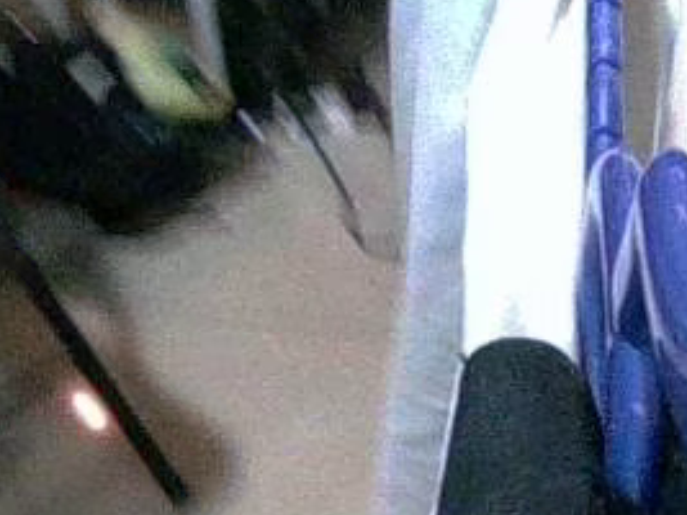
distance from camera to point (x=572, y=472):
6.8 centimeters
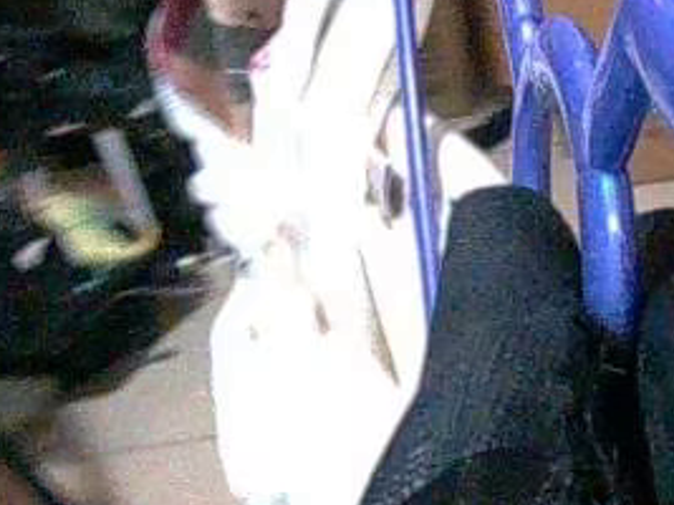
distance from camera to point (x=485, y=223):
8.6 centimeters
